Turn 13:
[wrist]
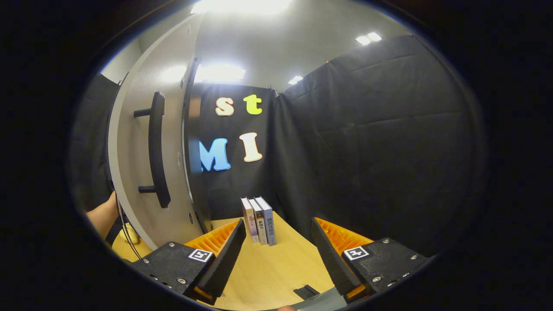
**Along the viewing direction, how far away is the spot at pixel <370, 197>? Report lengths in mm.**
223mm or so.

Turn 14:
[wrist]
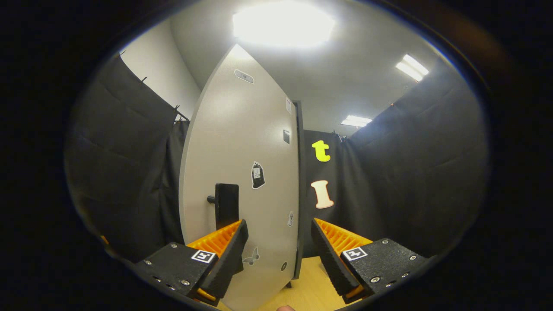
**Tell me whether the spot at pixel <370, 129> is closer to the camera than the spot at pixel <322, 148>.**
Yes

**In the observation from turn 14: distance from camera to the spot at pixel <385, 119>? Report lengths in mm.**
The spot at pixel <385, 119> sits about 276mm away.

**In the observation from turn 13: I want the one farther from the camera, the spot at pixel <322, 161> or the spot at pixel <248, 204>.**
The farther one is the spot at pixel <322, 161>.

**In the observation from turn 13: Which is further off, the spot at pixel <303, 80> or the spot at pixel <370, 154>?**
Probably the spot at pixel <303, 80>.

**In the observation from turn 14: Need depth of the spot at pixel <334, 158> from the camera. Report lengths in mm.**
I'd say 463mm.

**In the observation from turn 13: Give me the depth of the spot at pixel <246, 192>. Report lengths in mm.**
391mm.

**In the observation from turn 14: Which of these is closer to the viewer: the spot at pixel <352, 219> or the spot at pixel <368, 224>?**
The spot at pixel <368, 224> is nearer.

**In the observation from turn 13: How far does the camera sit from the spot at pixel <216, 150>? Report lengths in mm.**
The depth is 371mm.

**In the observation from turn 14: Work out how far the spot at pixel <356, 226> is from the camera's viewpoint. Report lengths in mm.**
Around 298mm.

